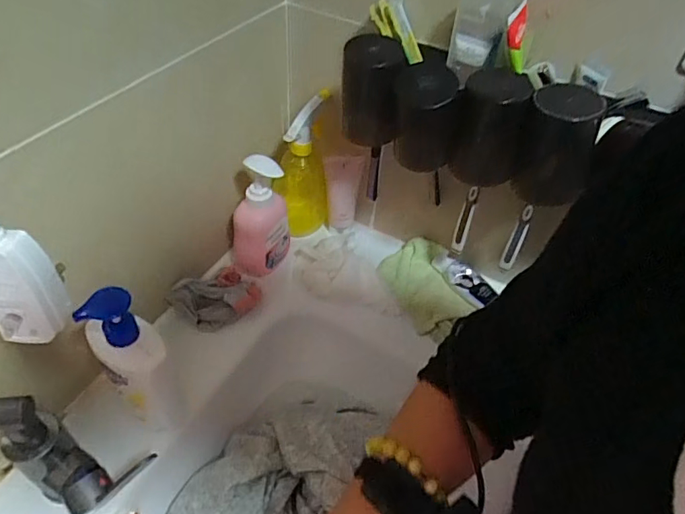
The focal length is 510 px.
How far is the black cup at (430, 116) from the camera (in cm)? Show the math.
Endpoints: (428, 59), (425, 172)
Actual size: about 11.5 cm
Size in pixels = sqrt((428 - 425)^2 + (172 - 59)^2) = 113 px
Depth = focal length * actual size / size in pixels = 510 * 11.5 / 113 = 51.9 cm
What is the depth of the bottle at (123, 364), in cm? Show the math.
Endpoints: (88, 298), (170, 425)
Actual size: about 15.1 cm
Size in pixels = sqrt((170 - 88)^2 + (425 - 298)^2) = 151 px
Depth = focal length * actual size / size in pixels = 510 * 15.1 / 151 = 51.0 cm
